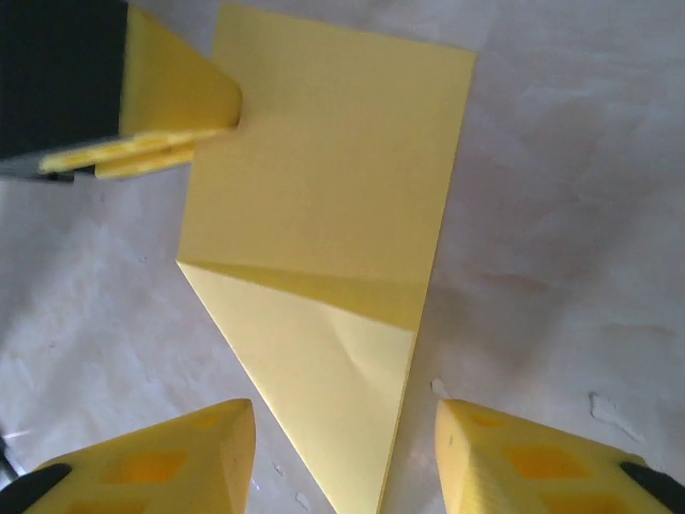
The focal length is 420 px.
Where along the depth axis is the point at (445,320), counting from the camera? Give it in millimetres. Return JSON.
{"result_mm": 155}

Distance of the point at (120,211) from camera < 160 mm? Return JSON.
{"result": false}

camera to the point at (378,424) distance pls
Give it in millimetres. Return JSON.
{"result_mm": 159}

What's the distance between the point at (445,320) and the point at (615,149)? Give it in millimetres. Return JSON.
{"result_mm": 78}

